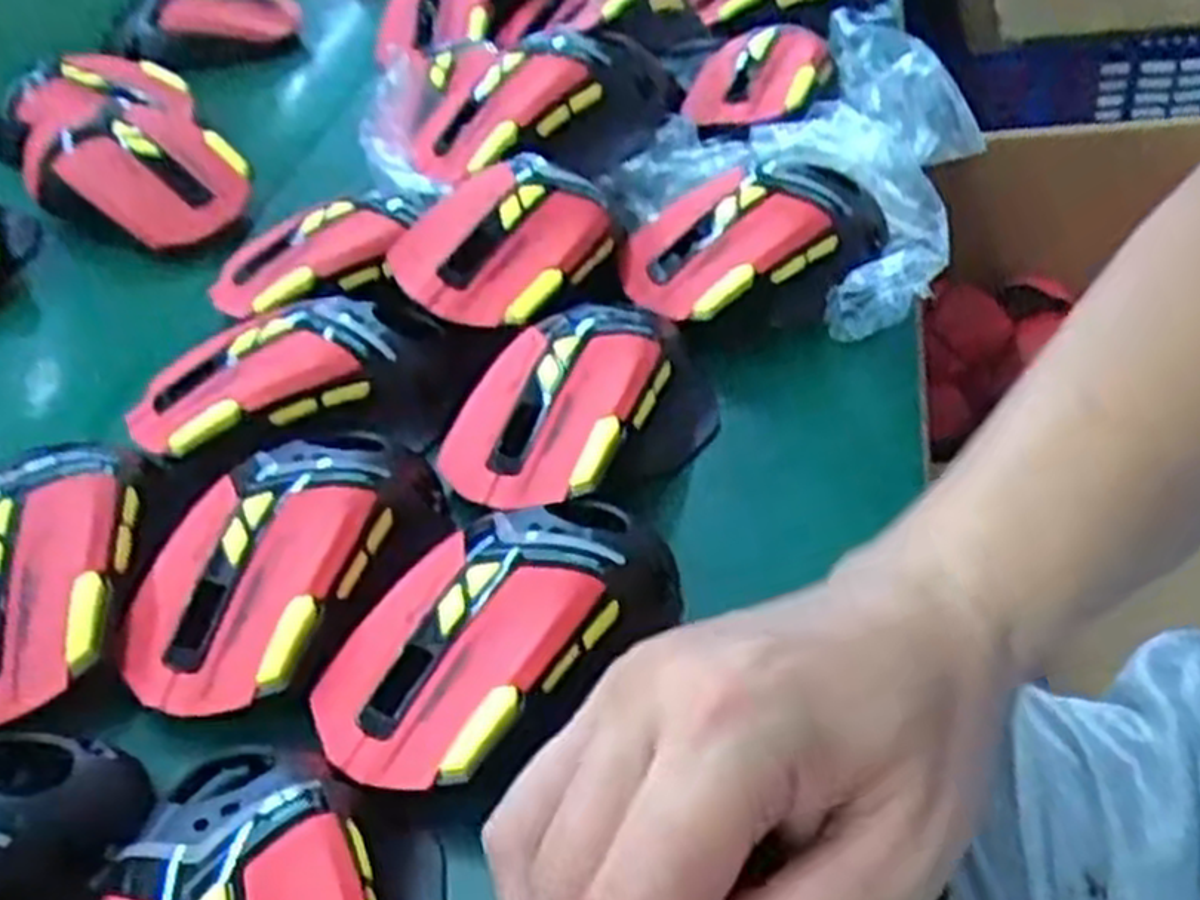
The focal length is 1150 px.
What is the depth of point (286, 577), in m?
0.328
